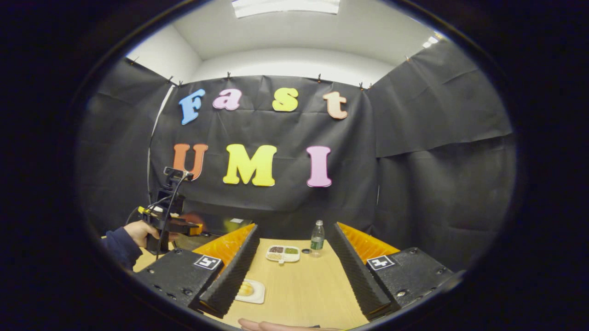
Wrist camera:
Depth of the spot at pixel (370, 98) from the viewer (millimeters)?

1084 millimeters

The spot at pixel (342, 109) — depth (millimeters)?

1078 millimeters

How far apart, point to point, are the spot at pixel (381, 139) and the spot at pixel (208, 206) (millimeters)?

1391 millimeters

Calculate the distance from the spot at pixel (204, 145) to the spot at pixel (247, 92). (in millimeters)

592 millimeters

Tell me the distance between the camera and the spot at pixel (208, 206). (in millimeters)

889 millimeters

I'd like the distance from the camera to the spot at pixel (247, 92). (in millimeters)

1021 millimeters

